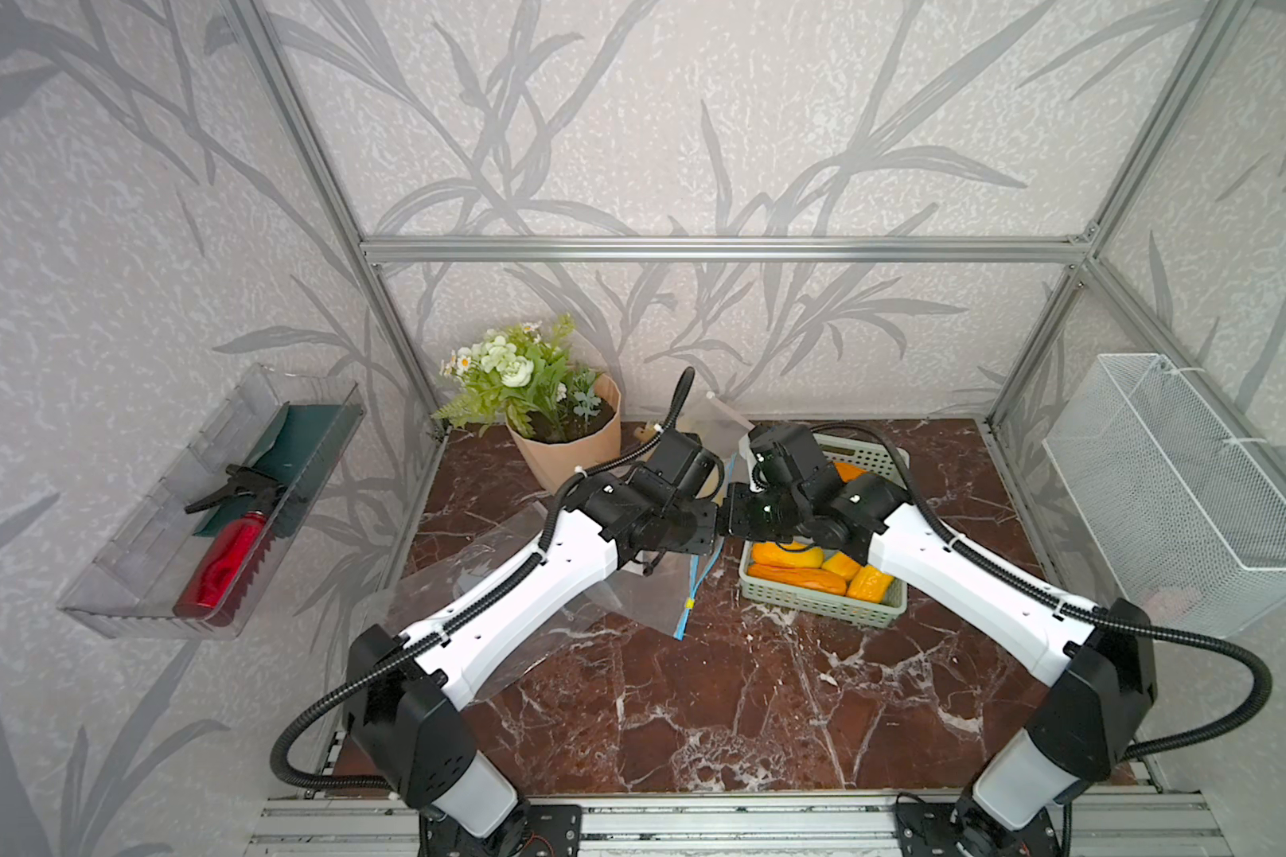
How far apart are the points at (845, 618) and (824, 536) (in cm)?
41.3
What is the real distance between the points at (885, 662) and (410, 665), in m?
0.708
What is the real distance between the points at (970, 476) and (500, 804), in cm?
97.0
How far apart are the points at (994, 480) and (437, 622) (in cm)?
104.7
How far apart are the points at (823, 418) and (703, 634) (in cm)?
55.7
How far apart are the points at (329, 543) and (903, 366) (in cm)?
107.7
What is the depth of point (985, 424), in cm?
125.5
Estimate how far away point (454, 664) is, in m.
0.432
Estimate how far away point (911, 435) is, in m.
1.208
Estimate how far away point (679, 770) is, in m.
0.806
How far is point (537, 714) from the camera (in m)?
0.855
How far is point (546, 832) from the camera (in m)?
0.743
